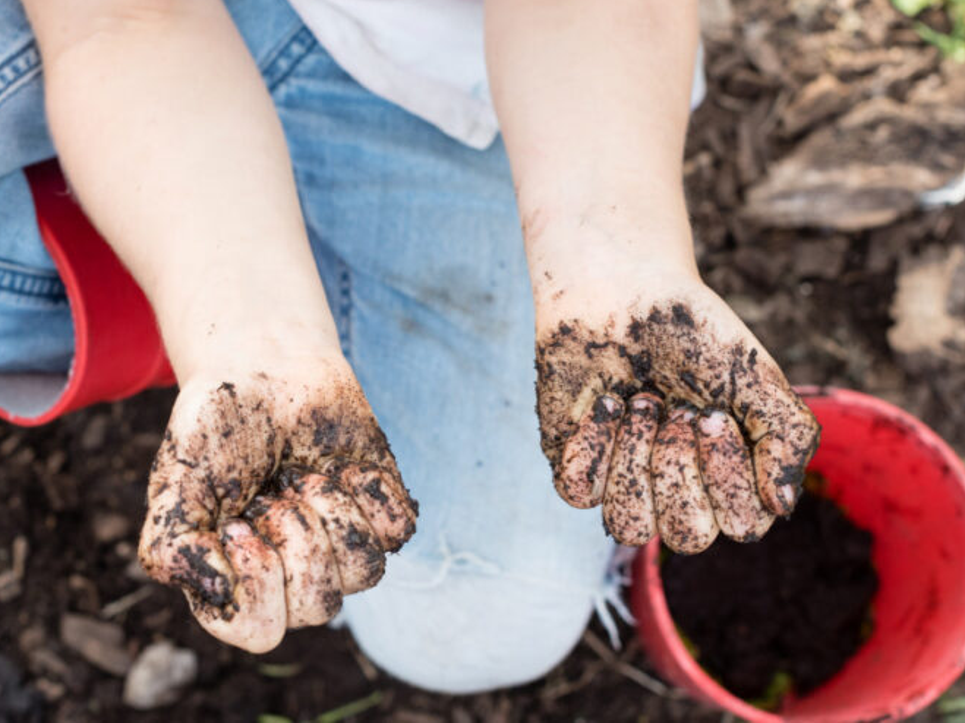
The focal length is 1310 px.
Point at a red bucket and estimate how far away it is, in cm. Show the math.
Position in the image: (904, 558)
Edges: (744, 717), (964, 466)
Size in pixels = √((964 − 744)² + (717 − 466)²) = 334 px
Physical size ≈ 14.3 cm
Depth = focal length × physical size ÷ size in pixels = 1310 × 14.3 ÷ 334 = 56.1 cm
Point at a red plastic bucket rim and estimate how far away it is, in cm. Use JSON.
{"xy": [763, 716], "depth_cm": 49.4}
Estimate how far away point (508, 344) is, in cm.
52.9
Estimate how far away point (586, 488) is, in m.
0.392
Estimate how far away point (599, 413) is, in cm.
39.3
